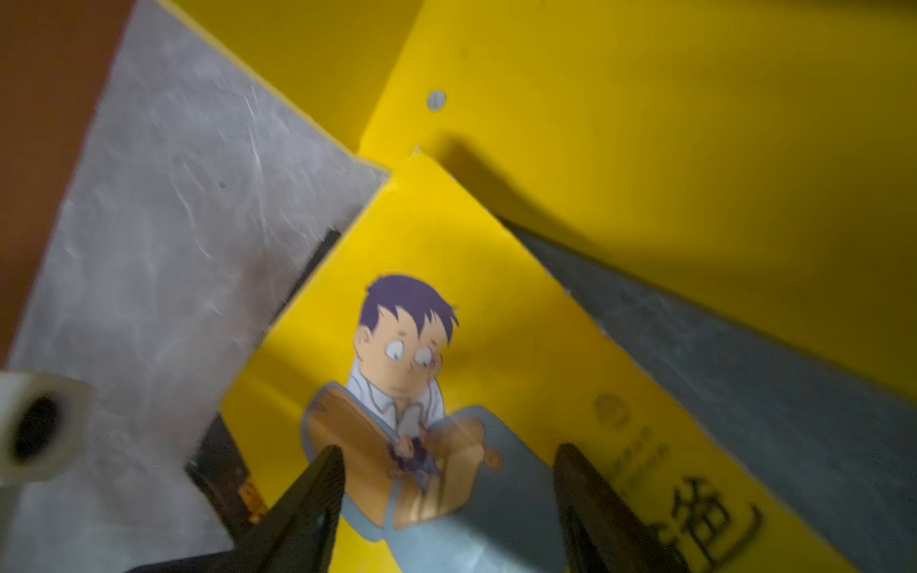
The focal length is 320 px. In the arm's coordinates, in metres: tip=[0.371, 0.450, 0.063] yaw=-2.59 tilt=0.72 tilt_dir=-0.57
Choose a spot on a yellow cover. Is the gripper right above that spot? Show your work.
Yellow cover: at (495, 249)
Where the gripper would land: (459, 446)
Offset right in the image ~ 0.014 m
Offset up in the image ~ 0.062 m
Image right, in the arm's axes = (cos(yaw), sin(yaw)) = (cos(-2.59), sin(-2.59)) = (-0.852, -0.524)
Image up, in the arm's axes = (-sin(yaw), cos(yaw)) = (0.524, -0.852)
Move = offset right * image right + offset up * image up = 0.014 * (-0.852, -0.524) + 0.062 * (0.524, -0.852) = (0.021, -0.060) m
Goal = tip + move = (0.371, 0.450) + (0.021, -0.060) = (0.392, 0.390) m
Length of the move = sqrt(0.021**2 + (-0.060)**2) = 0.064 m
Lined up (within 0.02 m)? 0.064 >= 0.02, so no
